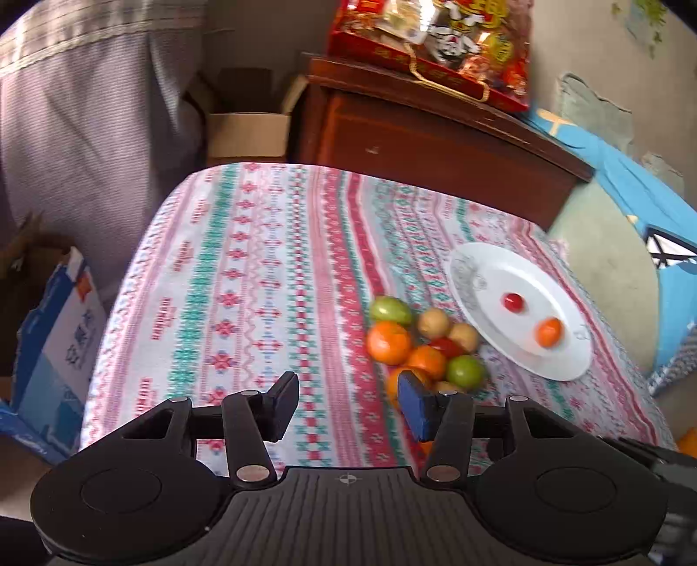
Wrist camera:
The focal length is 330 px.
the camera and pixel [557, 516] less than 7 centimetres apart?
Yep.
checking depth order, pixel [84, 187] or pixel [527, 425] nearer the camera?
Pixel [527, 425].
If I'm looking through this camera, how far away is pixel [614, 333]? Report lengths in centimetres. Round it. Write numbers in words.
Thirty-five centimetres.
how far between pixel [557, 516] and pixel [549, 315]
Report lengths in centimetres. Round it. Write numbers in words.
Thirty-six centimetres.
Say the depth of pixel [408, 175]. Report lengths in centimetres. Round it. Write numbers in words.
Forty centimetres.
In this picture, how far from the camera is pixel [549, 315]? Report lengths in centimetres. Round it. Write numbers in words.
Thirty-four centimetres.
